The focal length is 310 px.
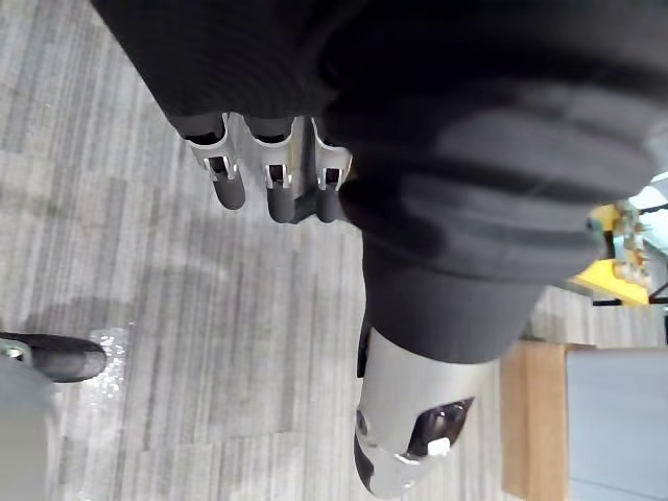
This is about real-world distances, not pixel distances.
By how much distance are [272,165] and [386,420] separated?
0.403ft

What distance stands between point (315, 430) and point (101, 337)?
0.445m

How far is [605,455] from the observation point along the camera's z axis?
89.2cm

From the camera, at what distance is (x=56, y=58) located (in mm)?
519

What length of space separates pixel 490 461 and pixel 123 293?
113.0 centimetres

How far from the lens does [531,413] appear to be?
3.548 feet

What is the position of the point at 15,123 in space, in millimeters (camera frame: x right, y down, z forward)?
(-501, -211, 484)

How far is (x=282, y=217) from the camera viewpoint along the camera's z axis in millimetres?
187

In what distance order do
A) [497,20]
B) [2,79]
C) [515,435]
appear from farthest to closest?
1. [515,435]
2. [2,79]
3. [497,20]

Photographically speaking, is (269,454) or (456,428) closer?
(456,428)

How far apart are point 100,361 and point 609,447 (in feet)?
4.126

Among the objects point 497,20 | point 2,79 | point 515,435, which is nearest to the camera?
point 497,20

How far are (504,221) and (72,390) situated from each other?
2.112ft

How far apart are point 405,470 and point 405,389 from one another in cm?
3.5

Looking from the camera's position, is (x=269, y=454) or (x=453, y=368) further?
(x=269, y=454)

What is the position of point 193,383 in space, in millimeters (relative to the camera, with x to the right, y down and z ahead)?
(-262, 220, 568)

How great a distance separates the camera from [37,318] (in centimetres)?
47.1

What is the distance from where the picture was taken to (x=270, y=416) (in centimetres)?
63.5

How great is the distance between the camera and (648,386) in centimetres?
84.0

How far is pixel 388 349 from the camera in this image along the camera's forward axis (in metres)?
0.073

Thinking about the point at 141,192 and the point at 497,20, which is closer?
the point at 497,20

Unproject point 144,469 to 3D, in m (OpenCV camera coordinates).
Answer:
(-0.318, 0.340, 0.517)

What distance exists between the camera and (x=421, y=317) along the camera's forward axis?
64mm
